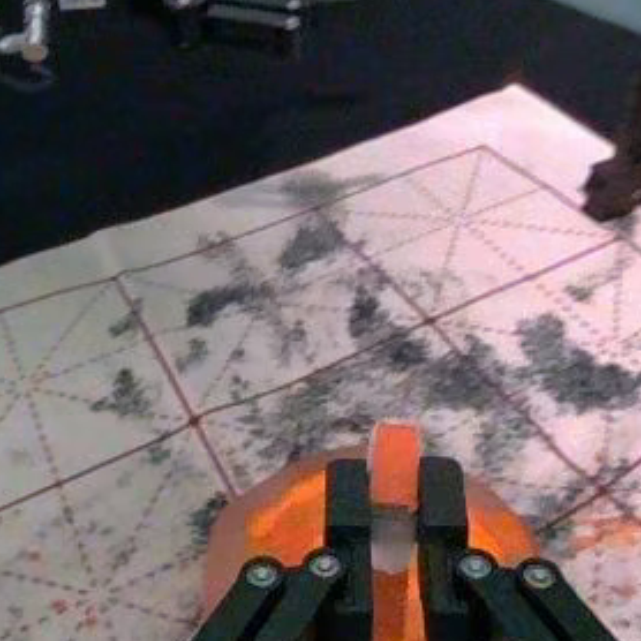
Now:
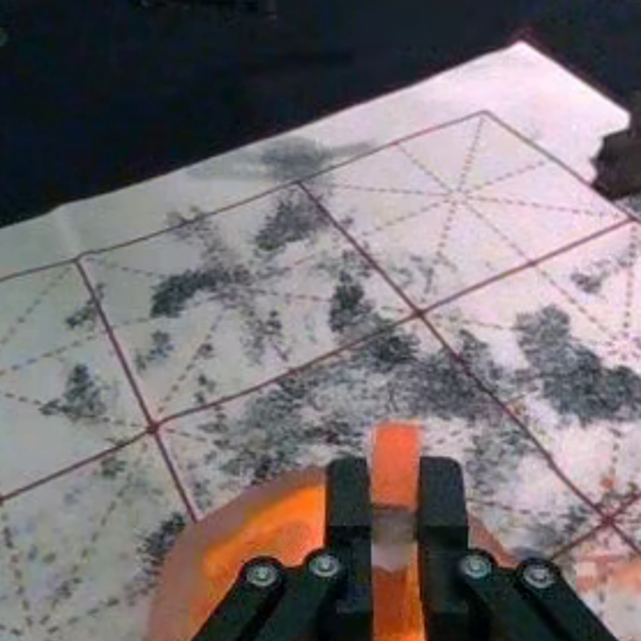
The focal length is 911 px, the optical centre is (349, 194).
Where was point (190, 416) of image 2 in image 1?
[227, 410]
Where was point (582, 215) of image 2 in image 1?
[574, 235]
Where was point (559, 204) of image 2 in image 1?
[552, 225]
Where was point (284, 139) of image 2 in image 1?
[301, 172]
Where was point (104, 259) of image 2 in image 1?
[142, 277]
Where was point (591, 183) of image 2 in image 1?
[581, 207]
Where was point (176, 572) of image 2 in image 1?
[221, 542]
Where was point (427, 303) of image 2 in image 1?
[437, 311]
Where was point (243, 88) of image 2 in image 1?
[260, 127]
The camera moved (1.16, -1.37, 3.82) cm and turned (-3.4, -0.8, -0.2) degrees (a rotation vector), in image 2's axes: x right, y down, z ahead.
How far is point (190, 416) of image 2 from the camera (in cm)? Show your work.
Match in image 1: (227, 410)
Lens distortion: small
With the camera's turn undone = (227, 410) rotated by (3.4, 0.8, 0.2) degrees = (241, 353)
Disparity in y = 353 - 416 = -63 px
Pixels from centre = 353 - 194 = 159 px
Depth = (focal length * move down - pixels from centre * move ahead) / disparity = (911 * (-1.37) - 159 * 3.82) / (-63) = (-1248.07 - 607.38) / (-63) = -1855.45 / (-63) = 29.5 cm
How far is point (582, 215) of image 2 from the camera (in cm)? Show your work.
Match in image 1: (574, 235)
Lens distortion: small
With the camera's turn undone = (574, 235) rotated by (3.4, 0.8, 0.2) degrees = (587, 182)
Disparity in y = 182 - 215 = -33 px
Pixels from centre = 182 - 194 = -12 px
Depth = (focal length * move down - pixels from centre * move ahead) / disparity = (911 * (-1.37) - (-12) * 3.82) / (-33) = (-1248.07 - (-45.84)) / (-33) = -1202.23 / (-33) = 36.4 cm
